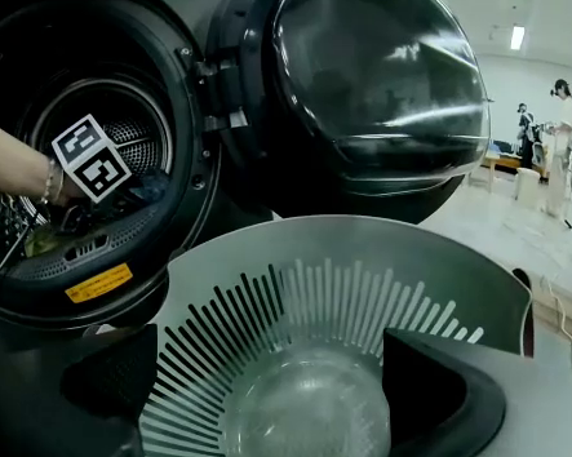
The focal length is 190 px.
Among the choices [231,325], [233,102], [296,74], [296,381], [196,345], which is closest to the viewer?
[296,74]

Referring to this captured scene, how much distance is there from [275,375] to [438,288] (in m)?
0.31

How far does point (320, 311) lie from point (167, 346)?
233mm

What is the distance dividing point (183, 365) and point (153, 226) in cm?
19.1

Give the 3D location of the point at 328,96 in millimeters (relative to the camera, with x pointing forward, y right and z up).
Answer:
(170, 43, 129)

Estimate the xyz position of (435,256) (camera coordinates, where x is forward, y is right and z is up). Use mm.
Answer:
(175, 155, -27)

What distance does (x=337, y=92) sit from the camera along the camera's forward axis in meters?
0.17

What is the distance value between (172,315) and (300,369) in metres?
0.27

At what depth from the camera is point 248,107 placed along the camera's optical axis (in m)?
0.19

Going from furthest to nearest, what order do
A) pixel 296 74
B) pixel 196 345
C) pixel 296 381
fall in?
pixel 296 381
pixel 196 345
pixel 296 74

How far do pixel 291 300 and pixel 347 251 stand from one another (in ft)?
0.40

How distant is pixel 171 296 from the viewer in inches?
7.67

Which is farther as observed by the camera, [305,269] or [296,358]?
[296,358]

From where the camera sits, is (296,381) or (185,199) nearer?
(185,199)

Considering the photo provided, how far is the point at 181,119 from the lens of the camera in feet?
0.70

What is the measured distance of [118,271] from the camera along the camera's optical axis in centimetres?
20.7

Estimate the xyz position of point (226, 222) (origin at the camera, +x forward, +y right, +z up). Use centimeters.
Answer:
(29.1, -9.2, 0.9)

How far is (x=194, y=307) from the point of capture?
0.22 meters

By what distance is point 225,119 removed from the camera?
0.21 m

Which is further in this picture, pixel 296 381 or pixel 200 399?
pixel 296 381

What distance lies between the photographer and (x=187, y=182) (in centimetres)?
24.4

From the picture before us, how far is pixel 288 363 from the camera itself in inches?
12.96

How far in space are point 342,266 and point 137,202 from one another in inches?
12.12
